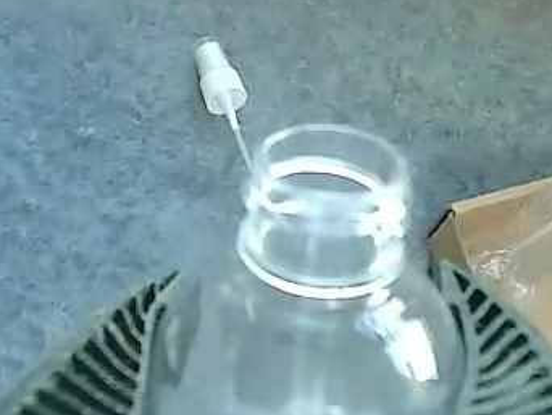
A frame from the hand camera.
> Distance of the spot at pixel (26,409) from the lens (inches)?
I'd say 3.6 in.
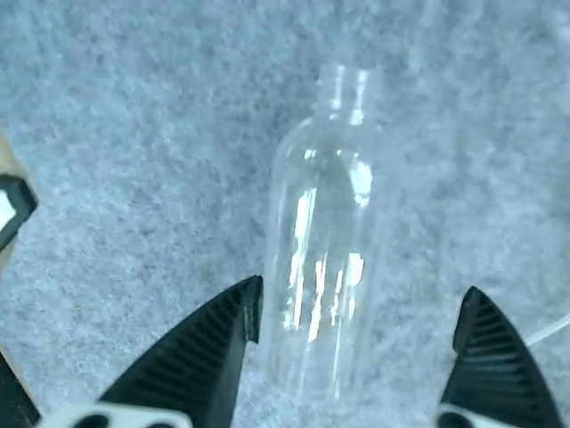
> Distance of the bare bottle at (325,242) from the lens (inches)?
I'd say 6.3 in.
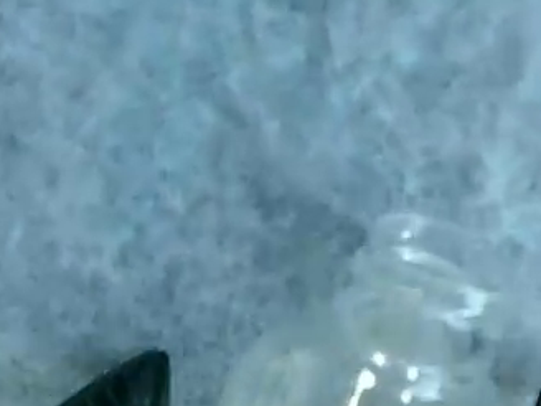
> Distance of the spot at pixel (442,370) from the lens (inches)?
I'd say 4.5 in.
